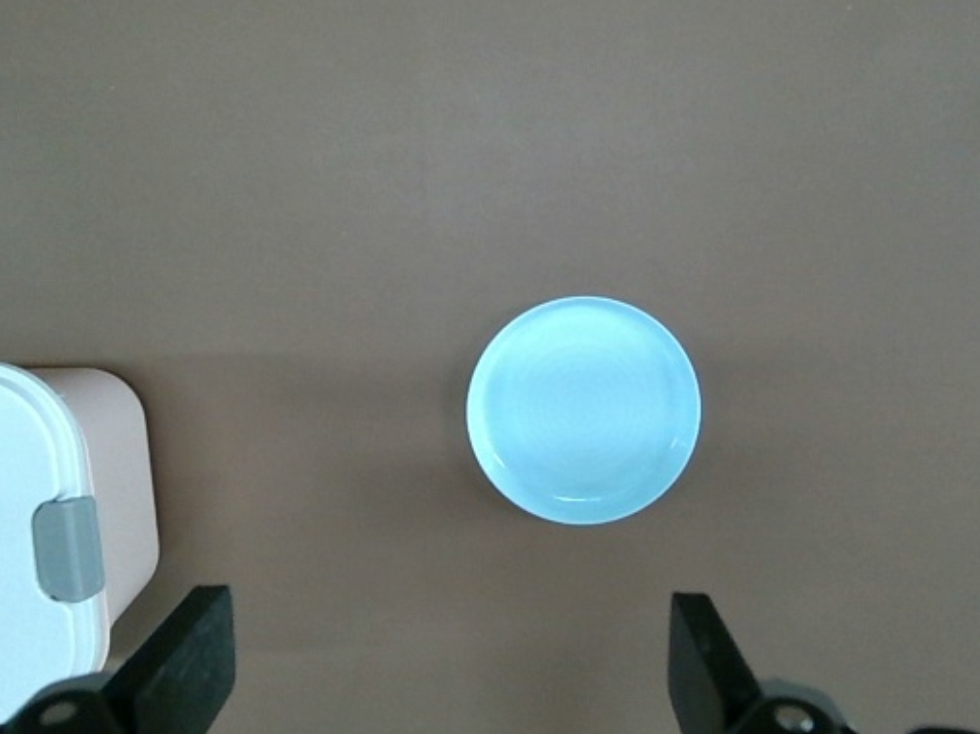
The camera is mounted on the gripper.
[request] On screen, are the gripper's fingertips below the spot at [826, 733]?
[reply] no
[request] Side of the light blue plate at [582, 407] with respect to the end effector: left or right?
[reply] right
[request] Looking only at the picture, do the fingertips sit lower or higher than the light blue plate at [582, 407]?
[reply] lower
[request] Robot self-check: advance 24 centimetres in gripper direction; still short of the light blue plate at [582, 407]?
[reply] yes
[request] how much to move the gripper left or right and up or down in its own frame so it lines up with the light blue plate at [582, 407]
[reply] 7.6 centimetres to the right; 4.7 centimetres down
